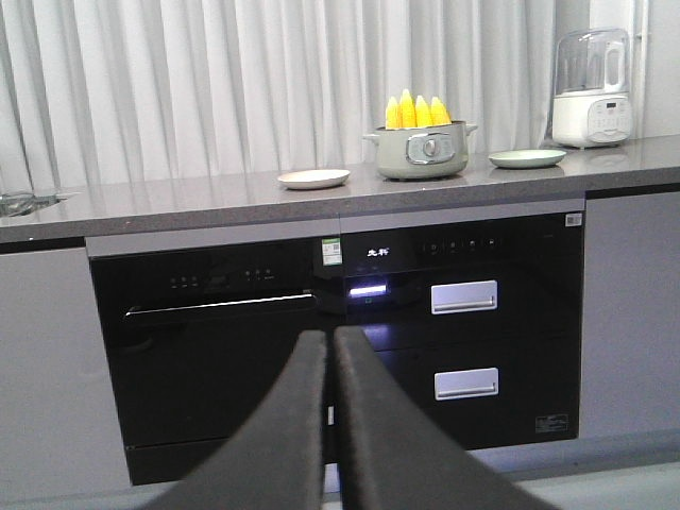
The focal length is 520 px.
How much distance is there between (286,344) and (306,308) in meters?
0.107

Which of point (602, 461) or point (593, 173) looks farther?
point (602, 461)

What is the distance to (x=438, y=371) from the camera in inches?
52.80

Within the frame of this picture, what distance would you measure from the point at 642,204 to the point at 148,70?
1482 mm

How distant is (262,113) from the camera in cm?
177.6

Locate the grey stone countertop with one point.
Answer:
[160,203]

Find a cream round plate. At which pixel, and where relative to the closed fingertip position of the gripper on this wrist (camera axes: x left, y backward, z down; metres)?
(313,179), offset (0.037, -1.341, -0.178)

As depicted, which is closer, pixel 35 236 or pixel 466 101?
pixel 35 236

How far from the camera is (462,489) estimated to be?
61 mm

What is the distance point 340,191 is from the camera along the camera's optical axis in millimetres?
1292

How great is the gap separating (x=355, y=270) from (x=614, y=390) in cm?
75.6

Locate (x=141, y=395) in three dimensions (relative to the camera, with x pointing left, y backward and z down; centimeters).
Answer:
(45.1, -129.7, 39.9)

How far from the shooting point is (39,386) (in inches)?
50.29

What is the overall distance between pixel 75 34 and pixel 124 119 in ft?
0.961

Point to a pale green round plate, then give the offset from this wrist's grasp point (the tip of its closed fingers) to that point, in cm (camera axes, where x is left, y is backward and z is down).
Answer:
(528, 158), offset (-52.3, -125.7, -22.1)

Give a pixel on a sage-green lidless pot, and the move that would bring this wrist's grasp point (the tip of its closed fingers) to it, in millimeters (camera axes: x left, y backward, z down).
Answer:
[420, 154], offset (-226, -1163, -219)

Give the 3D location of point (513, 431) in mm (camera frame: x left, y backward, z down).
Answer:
(-488, -1394, 523)

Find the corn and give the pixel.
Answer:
(421, 112)

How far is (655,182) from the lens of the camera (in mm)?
1242

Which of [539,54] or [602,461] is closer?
[602,461]

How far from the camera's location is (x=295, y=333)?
4.222ft

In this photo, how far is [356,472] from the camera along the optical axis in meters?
0.075
